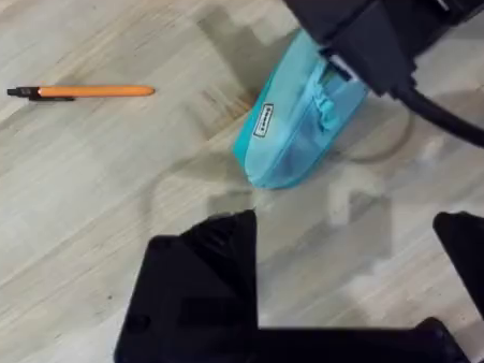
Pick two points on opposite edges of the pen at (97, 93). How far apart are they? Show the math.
Real size ≈ 14.6 cm
Edges: (8, 93), (152, 93)
Apparent size = 152 − 8 = 144 px
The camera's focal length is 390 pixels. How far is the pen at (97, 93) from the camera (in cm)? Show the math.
Depth = focal length × real size / apparent size = 390 × 14.6 / 144 = 39.5 cm
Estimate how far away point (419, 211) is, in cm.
41.3
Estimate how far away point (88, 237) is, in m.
0.40
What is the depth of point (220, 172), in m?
0.41
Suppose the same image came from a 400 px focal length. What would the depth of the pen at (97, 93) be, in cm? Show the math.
Depth = focal length × real size / apparent size = 400 × 14.6 / 144 = 40.6 cm
